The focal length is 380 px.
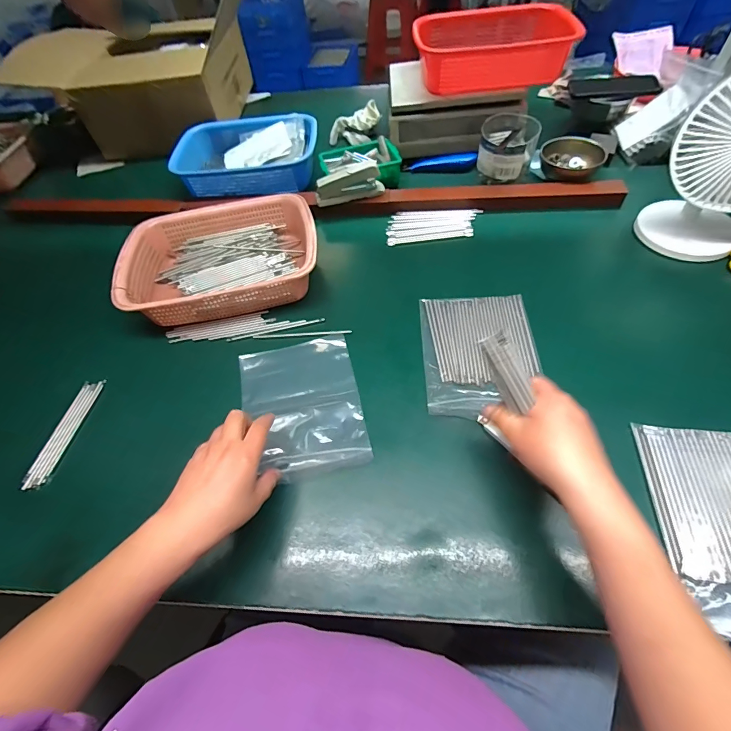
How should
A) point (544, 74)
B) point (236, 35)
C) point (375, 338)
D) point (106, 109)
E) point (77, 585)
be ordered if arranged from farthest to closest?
1. point (236, 35)
2. point (106, 109)
3. point (544, 74)
4. point (375, 338)
5. point (77, 585)

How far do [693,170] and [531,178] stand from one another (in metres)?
0.268

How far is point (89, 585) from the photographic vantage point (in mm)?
284

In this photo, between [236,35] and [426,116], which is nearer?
[426,116]

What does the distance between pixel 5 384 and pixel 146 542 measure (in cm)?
98.2

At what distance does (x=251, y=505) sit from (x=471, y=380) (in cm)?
29.8

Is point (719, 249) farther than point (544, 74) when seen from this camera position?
No

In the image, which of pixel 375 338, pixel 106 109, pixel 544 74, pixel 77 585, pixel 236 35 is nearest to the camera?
pixel 77 585

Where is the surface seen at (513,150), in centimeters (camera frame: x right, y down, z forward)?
(25.6, -37.4, 66.3)

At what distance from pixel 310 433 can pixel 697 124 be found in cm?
61.7

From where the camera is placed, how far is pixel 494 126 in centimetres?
71.2

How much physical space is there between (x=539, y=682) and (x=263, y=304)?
1.913ft

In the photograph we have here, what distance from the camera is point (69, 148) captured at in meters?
0.936

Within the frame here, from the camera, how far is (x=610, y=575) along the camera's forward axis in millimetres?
263

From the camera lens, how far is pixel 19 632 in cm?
27.9

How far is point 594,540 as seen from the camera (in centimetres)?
27.2

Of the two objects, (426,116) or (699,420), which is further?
(426,116)

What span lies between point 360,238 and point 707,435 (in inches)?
24.46

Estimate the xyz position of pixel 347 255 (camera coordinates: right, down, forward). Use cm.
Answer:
(-3.6, -22.6, 78.4)

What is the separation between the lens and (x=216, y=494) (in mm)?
324

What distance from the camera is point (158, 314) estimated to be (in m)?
0.542

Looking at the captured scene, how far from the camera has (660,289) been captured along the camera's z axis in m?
0.648

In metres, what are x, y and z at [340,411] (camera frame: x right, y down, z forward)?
(-0.032, 0.057, 0.473)
